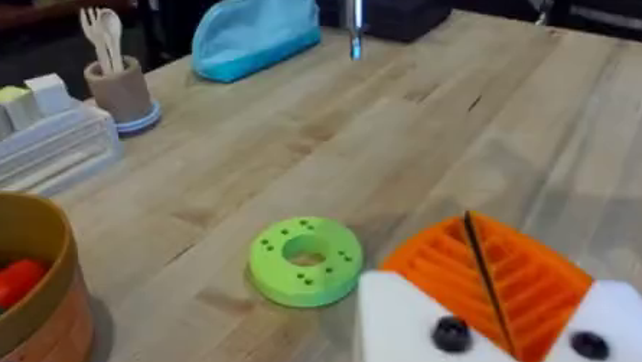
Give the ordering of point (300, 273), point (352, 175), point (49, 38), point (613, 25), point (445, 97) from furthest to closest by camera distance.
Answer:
point (49, 38)
point (613, 25)
point (445, 97)
point (352, 175)
point (300, 273)

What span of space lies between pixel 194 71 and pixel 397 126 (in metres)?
0.314

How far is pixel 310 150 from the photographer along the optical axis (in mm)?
567

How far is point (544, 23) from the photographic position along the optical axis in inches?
70.30

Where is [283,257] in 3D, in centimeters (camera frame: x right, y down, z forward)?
(-2.9, 5.9, 40.2)

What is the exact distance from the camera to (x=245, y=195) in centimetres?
50.2

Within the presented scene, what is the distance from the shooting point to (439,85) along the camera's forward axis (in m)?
0.696

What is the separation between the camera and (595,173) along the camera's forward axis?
52.1cm

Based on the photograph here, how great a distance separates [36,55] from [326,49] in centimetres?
243.6

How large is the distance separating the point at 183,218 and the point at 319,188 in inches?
5.12

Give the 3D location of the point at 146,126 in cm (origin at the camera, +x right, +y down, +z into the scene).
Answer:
(-20.2, -6.3, 61.8)

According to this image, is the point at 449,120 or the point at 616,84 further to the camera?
the point at 616,84

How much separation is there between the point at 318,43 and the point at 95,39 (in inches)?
13.44

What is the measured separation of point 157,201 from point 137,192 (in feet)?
0.088

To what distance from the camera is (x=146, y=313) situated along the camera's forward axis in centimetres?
38.3

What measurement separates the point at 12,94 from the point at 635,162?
619 mm

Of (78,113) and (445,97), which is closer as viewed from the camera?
(78,113)

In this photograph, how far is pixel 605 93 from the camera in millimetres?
672

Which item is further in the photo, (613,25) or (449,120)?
(613,25)

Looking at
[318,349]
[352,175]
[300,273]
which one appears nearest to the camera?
[318,349]

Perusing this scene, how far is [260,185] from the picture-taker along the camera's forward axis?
0.515 metres

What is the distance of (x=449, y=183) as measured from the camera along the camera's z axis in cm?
51.1

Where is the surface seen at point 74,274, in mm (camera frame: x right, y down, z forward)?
(-143, 55, 306)
